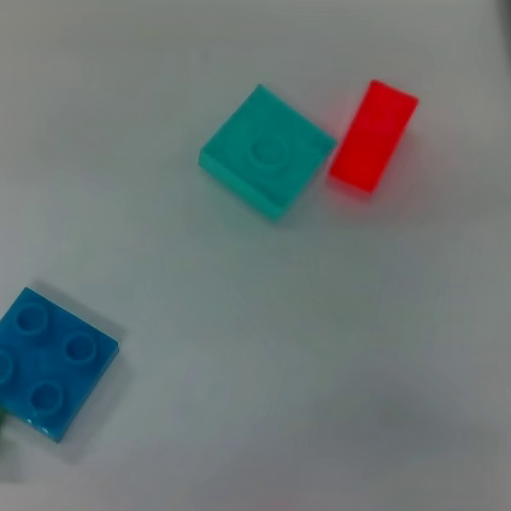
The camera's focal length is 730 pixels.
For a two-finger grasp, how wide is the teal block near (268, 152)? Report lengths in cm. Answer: About 3cm.
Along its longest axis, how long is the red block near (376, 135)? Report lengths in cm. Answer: About 3cm.
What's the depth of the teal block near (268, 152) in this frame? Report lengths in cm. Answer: About 22cm.
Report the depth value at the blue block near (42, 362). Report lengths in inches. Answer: About 8in.
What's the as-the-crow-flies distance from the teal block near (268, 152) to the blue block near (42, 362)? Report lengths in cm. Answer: About 9cm.
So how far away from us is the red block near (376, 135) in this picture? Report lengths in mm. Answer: About 223mm.
